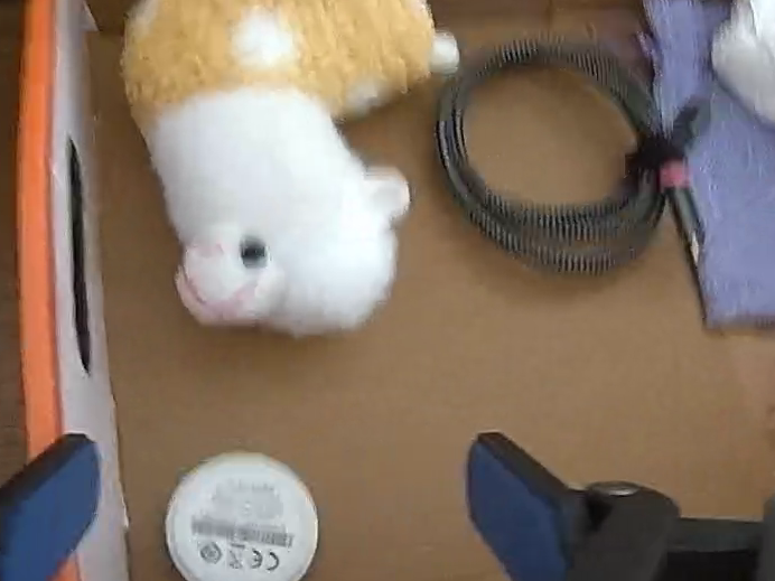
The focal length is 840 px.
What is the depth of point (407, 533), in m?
0.227
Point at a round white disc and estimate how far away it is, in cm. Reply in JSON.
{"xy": [241, 527], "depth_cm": 21.4}
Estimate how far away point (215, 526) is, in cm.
21.3
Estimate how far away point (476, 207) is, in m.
0.263
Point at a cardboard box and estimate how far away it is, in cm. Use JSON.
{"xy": [54, 212], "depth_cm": 18.9}
